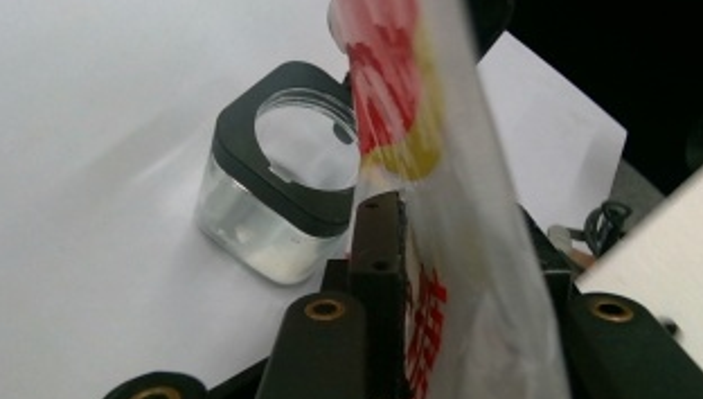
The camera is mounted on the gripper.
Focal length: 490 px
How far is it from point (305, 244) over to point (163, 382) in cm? 15.9
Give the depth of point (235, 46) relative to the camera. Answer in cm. 33.9
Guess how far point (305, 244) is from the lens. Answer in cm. 22.2
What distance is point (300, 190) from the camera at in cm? 20.5
